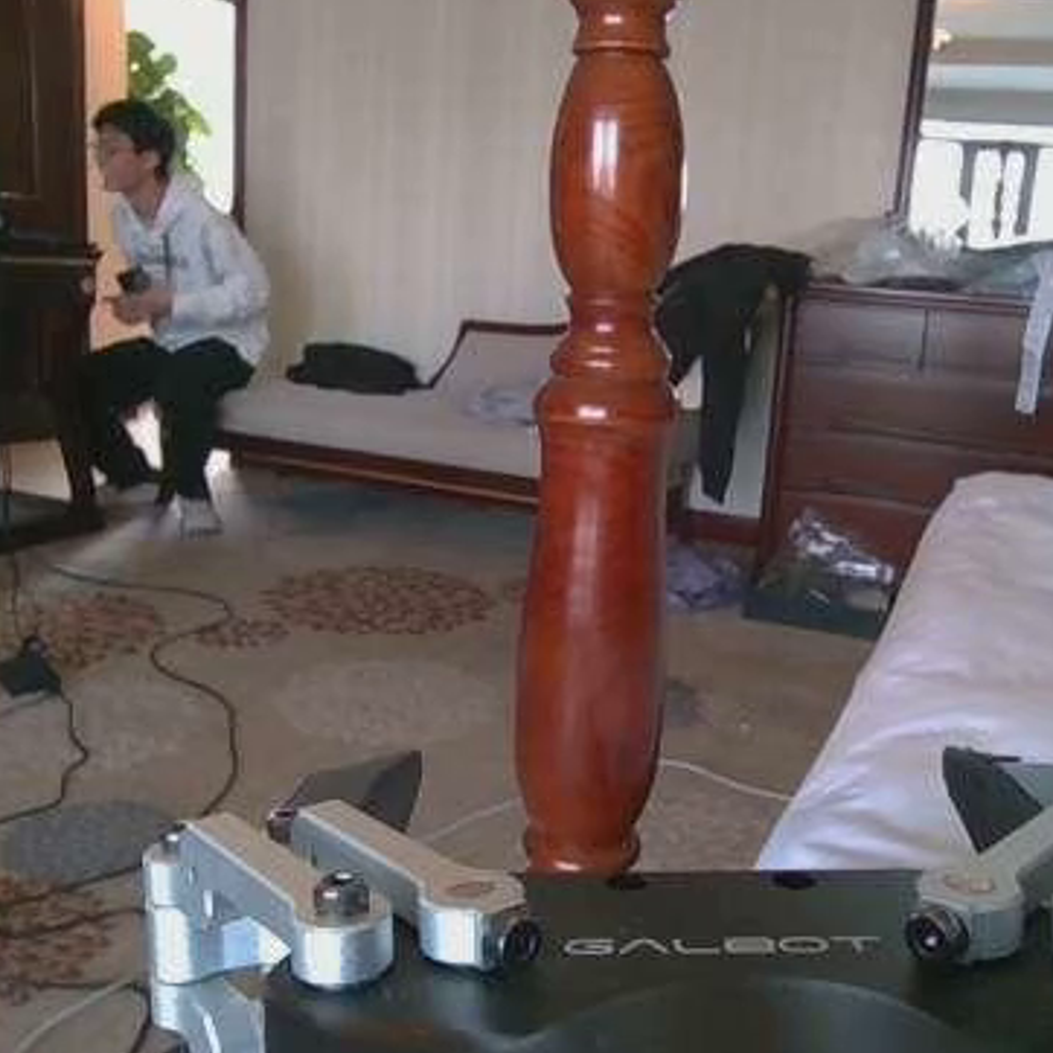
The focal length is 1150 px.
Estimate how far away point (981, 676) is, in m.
0.854
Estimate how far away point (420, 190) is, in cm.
406.0
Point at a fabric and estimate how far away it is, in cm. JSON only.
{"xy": [190, 245], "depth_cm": 351.2}
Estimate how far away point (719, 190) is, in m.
3.708
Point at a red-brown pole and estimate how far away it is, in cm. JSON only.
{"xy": [591, 661], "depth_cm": 70.6}
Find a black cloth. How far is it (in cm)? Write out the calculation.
Location: (132, 370)
Edge pixels: (167, 350), (167, 487)
Span in the image = 487 - 350 = 137 px
Real span ≈ 42.4 cm
Distance from the camera = focal length · real span / span in the image = 1150 · 42.4 / 137 = 355.9 cm
